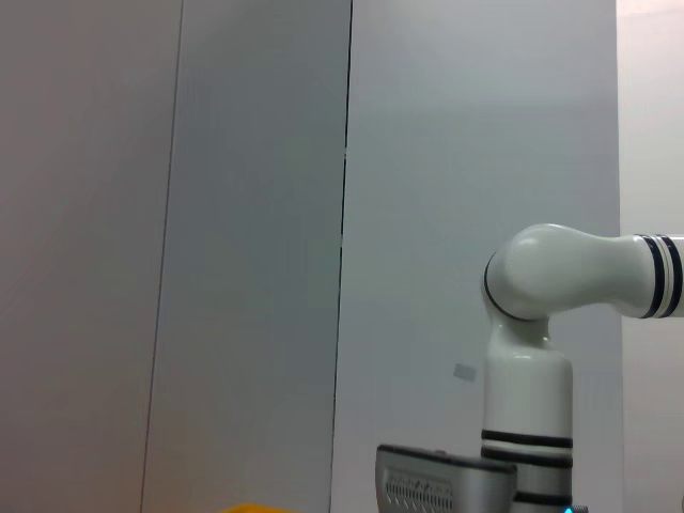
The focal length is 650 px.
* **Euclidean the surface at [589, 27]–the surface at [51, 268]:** 0.776 meters
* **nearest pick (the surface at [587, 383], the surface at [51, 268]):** the surface at [51, 268]
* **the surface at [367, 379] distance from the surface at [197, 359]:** 0.345 meters
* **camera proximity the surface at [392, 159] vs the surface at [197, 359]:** the surface at [197, 359]
